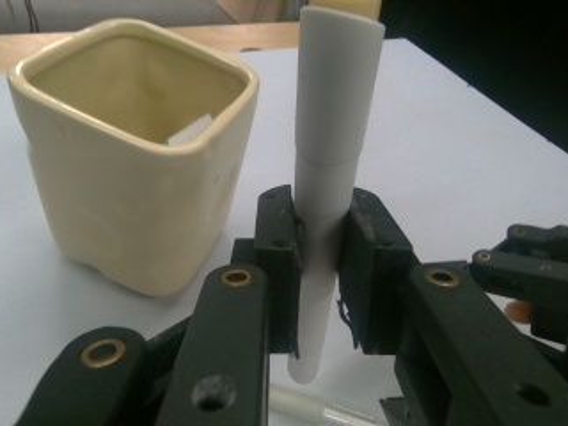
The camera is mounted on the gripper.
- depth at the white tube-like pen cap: 8.5 cm
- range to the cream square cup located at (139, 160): 13.6 cm
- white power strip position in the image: white power strip not found
